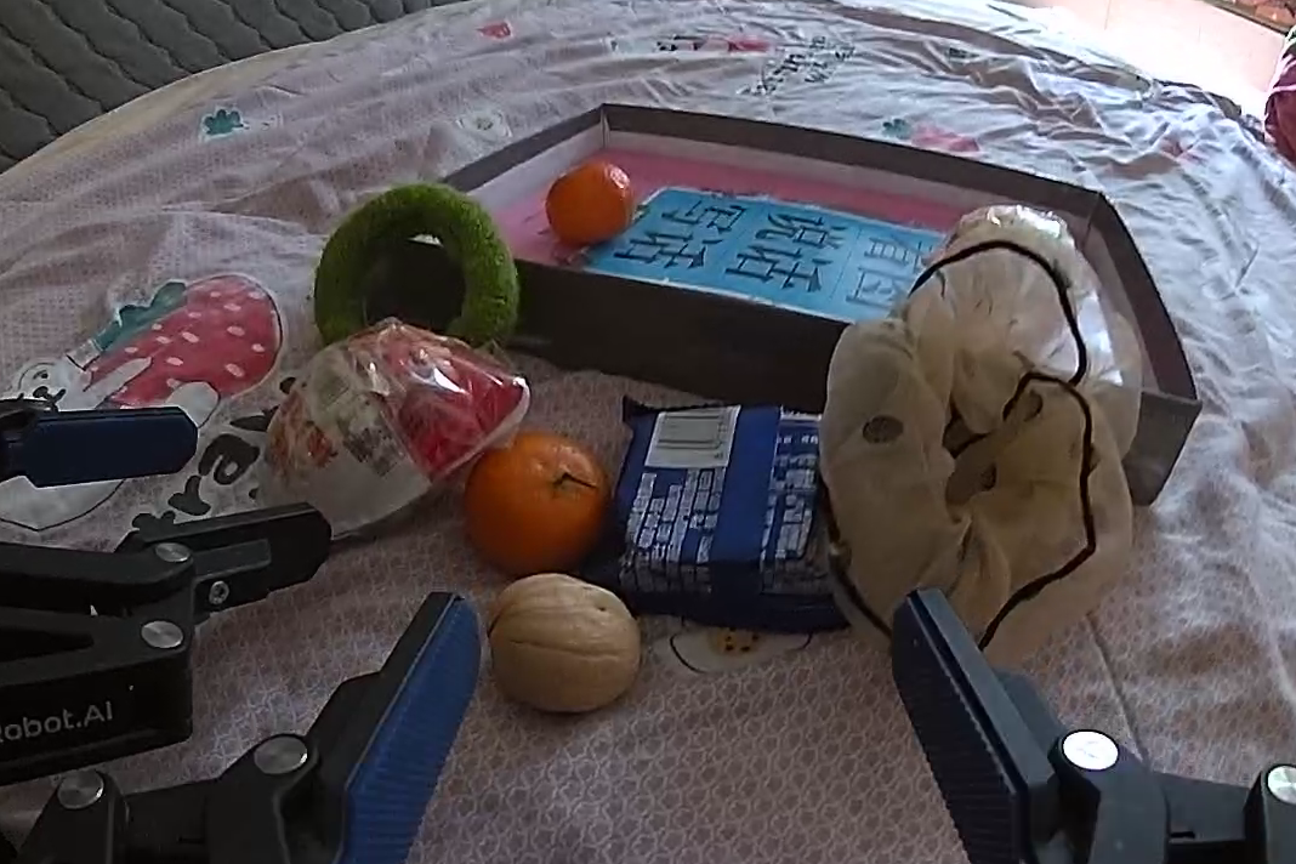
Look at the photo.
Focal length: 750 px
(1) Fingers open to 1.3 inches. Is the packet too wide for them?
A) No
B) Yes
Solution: B
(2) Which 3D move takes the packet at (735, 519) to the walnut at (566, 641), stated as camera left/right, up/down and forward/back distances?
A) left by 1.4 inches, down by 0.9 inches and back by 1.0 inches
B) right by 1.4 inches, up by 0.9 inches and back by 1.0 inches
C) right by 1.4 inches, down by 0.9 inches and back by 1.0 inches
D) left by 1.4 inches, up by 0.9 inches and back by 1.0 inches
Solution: A
